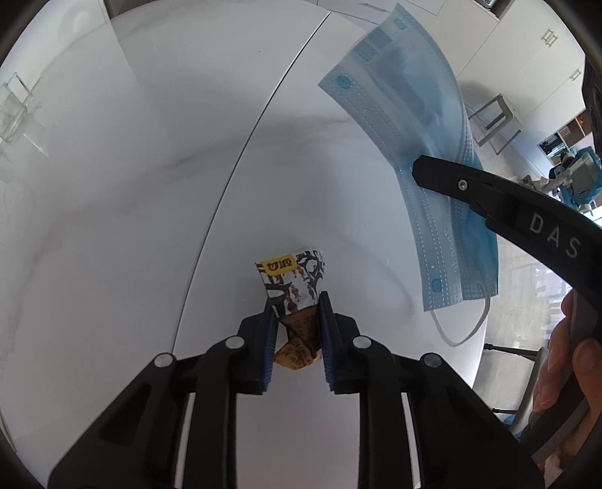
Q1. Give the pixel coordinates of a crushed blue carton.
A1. Crushed blue carton not visible

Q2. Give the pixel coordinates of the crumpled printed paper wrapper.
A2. [295, 285]

